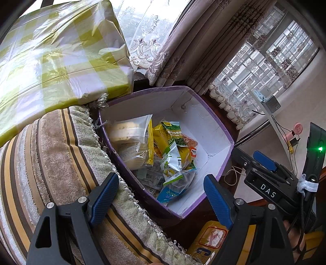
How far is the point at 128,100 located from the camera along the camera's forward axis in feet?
0.813

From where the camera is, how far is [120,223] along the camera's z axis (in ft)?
0.262

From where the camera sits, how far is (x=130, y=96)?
0.245 meters

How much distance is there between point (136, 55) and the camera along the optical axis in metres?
0.889

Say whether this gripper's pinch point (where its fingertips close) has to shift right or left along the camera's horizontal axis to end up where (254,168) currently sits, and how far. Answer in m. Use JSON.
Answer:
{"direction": "right", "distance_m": 0.107}

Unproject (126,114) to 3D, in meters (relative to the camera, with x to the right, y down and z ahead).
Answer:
(-0.081, -0.061, 0.288)

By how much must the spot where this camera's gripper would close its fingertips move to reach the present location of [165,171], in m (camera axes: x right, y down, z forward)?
(0.009, 0.027, 0.113)

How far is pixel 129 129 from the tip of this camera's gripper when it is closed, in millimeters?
98

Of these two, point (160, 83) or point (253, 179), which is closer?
point (253, 179)

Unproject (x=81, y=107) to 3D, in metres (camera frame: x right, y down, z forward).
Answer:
(-0.121, -0.050, 0.159)

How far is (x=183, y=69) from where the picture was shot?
1208 millimetres

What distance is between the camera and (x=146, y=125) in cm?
19.8

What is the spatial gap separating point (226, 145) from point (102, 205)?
0.392m

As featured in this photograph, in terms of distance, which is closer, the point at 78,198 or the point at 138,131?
the point at 78,198

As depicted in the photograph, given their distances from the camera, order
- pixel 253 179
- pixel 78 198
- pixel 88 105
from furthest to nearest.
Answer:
pixel 88 105 > pixel 253 179 > pixel 78 198

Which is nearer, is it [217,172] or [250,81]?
[217,172]

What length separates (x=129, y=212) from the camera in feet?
0.308

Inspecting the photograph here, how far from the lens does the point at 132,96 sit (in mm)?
249

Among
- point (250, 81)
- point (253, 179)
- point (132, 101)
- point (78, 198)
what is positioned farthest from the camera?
point (250, 81)

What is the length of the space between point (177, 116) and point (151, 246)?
424mm

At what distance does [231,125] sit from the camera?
63.42 inches

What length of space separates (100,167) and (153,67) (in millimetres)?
1158

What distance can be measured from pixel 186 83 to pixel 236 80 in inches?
26.14

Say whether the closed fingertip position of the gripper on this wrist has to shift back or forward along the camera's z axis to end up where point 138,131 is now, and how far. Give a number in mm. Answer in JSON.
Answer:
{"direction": "forward", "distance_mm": 63}

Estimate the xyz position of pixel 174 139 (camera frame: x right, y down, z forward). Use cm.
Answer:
(3.0, -0.2, 27.3)

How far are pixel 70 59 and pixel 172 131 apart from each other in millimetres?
296

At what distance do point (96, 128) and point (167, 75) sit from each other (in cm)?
108.1
